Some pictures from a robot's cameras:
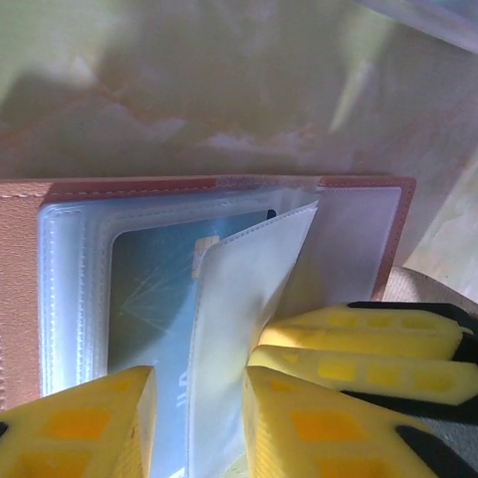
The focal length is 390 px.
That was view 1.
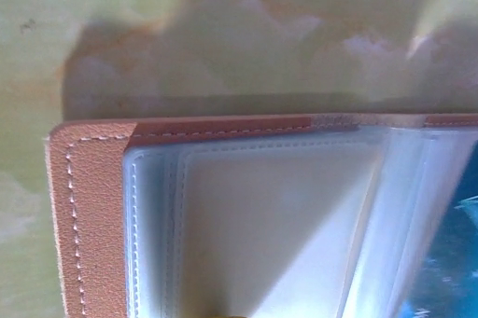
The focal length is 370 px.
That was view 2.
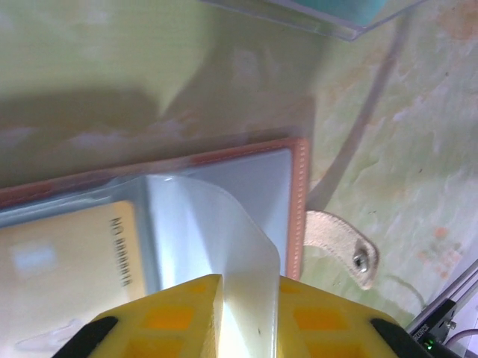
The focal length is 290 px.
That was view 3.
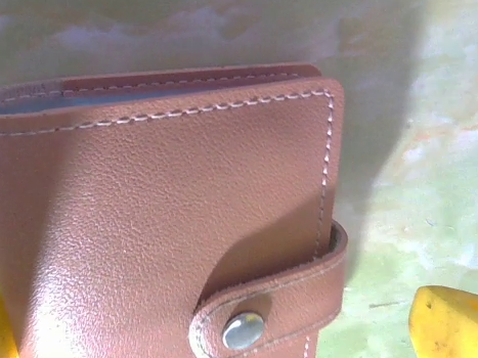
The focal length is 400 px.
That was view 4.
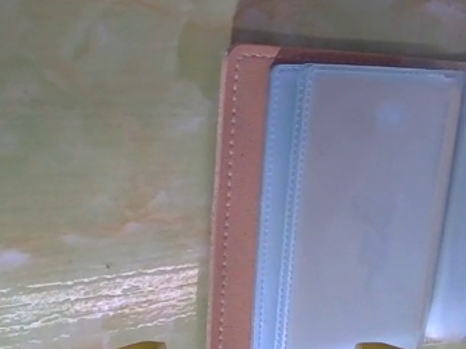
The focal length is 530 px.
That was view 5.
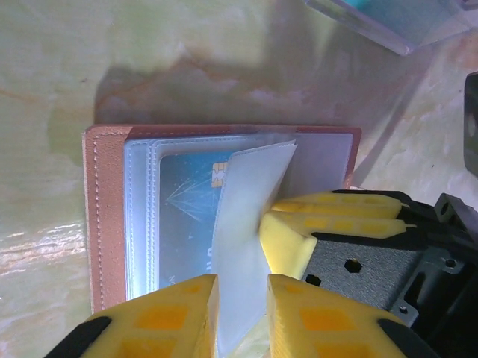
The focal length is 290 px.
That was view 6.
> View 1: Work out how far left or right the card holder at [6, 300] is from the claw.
4.5 cm to the left
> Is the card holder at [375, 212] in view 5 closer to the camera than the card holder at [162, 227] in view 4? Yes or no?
No
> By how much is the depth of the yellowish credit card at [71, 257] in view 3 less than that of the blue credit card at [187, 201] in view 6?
4.2 cm
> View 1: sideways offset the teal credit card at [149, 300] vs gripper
1.2 cm to the left
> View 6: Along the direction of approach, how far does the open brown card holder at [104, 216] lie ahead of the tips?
2.3 cm
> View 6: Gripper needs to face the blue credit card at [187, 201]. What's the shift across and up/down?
2.4 cm to the left, then 0.3 cm up
